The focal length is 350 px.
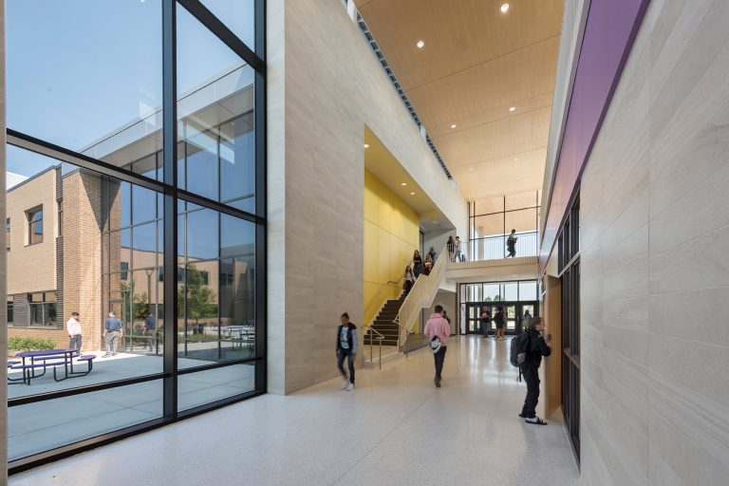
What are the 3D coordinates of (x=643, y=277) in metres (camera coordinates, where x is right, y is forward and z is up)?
(1.24, 1.54, -0.15)

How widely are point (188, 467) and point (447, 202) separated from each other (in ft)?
61.8

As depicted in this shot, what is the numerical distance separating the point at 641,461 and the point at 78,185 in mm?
11610

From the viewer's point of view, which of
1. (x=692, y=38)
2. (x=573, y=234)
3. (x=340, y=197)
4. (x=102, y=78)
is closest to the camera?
(x=692, y=38)

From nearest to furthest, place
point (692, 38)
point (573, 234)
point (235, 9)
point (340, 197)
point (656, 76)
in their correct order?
point (692, 38), point (656, 76), point (573, 234), point (235, 9), point (340, 197)

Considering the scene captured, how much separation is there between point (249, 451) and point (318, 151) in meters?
6.33

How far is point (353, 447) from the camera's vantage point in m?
4.43

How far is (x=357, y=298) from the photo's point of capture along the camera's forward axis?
9.67 meters

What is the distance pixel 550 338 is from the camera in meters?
5.59

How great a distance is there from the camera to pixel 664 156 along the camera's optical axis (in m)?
1.31

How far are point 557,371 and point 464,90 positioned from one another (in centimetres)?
986

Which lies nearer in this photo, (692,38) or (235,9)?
(692,38)

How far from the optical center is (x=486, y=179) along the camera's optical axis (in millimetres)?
21156

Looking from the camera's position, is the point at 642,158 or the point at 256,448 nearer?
the point at 642,158

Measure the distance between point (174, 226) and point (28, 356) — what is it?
338cm

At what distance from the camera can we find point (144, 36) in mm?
5723

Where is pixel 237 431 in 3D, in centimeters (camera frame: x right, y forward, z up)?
(-184, 503, -273)

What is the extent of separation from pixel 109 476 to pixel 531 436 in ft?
17.0

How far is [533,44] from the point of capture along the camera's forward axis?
32.9 ft

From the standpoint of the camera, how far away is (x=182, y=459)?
13.5 feet

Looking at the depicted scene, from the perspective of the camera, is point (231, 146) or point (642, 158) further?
point (231, 146)

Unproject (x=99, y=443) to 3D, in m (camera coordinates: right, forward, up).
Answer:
(-3.42, 4.47, -2.59)

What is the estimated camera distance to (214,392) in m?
6.50
